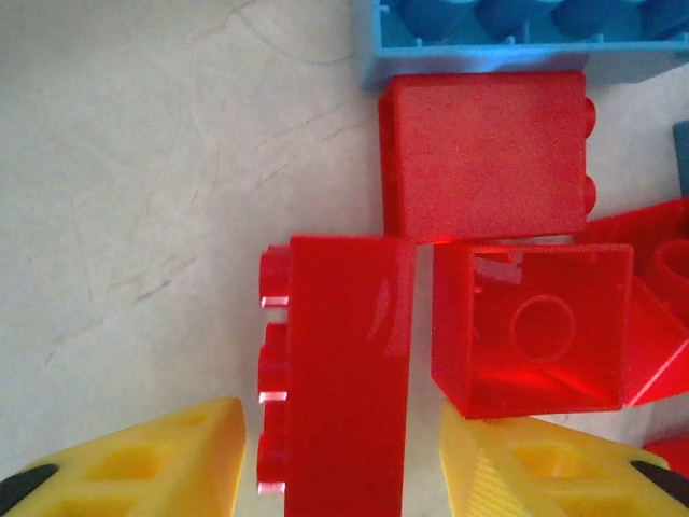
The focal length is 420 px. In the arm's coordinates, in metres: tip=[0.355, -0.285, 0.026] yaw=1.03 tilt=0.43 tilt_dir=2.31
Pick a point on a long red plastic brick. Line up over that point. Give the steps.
Long red plastic brick: pixel (339, 377)
Spot straight below the gripper: (341, 419)
Error right in the picture ≈ -0.004 m
Error up in the picture ≈ 0.019 m
Picture right, in the arm's axes = (cos(yaw), sin(yaw)) = (cos(1.03), sin(1.03)) = (0.515, 0.857)
Picture up, in the arm's axes = (-sin(yaw), cos(yaw)) = (-0.857, 0.515)
Move = error right × picture right + error up × picture up = -0.004 × (0.515, 0.857) + 0.019 × (-0.857, 0.515) = (-0.018, 0.006) m
New position = tip + move = (0.355, -0.285) + (-0.018, 0.006) = (0.337, -0.279) m
Distance to move = √((-0.018)² + 0.006²) = 0.019 m
Lined up before moving (within 0.02 m)? 0.019 < 0.02, so yes
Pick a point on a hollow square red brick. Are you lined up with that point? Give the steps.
Hollow square red brick: pixel (528, 329)
Spot straight below the gripper: (341, 419)
Error right in the picture ≈ 0.032 m
Error up in the picture ≈ 0.023 m
Picture right, in the arm's axes = (cos(yaw), sin(yaw)) = (cos(1.03), sin(1.03)) = (0.515, 0.857)
Picture up, in the arm's axes = (-sin(yaw), cos(yaw)) = (-0.857, 0.515)
Move = error right × picture right + error up × picture up = 0.032 × (0.515, 0.857) + 0.023 × (-0.857, 0.515) = (-0.003, 0.039) m
New position = tip + move = (0.355, -0.285) + (-0.003, 0.039) = (0.352, -0.246) m
Distance to move = √((-0.003)² + 0.039²) = 0.039 m
Lined up (within 0.02 m)? 0.039 ≥ 0.02, so no
